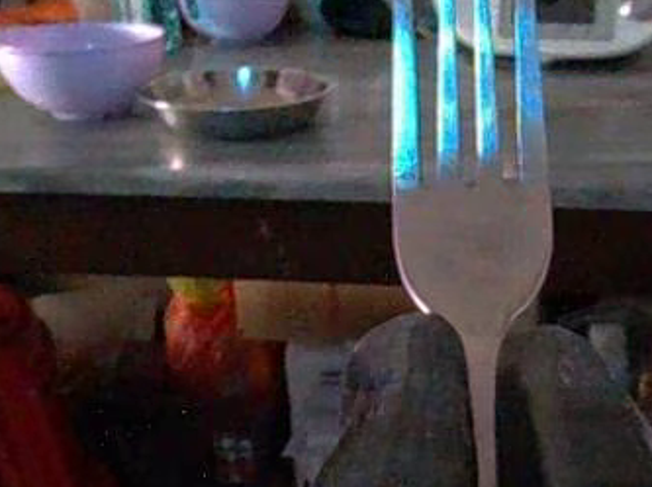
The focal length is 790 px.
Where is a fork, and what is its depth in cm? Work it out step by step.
Location: (472, 229)
Edge pixels: (410, 294), (537, 294)
Apparent size = 537 − 410 = 127 px
Physical size ≈ 1.7 cm
Depth = focal length × physical size ÷ apparent size = 790 × 1.7 ÷ 127 = 10.6 cm
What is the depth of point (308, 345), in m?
1.128
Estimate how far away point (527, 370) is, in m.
0.085
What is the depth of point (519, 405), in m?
0.081
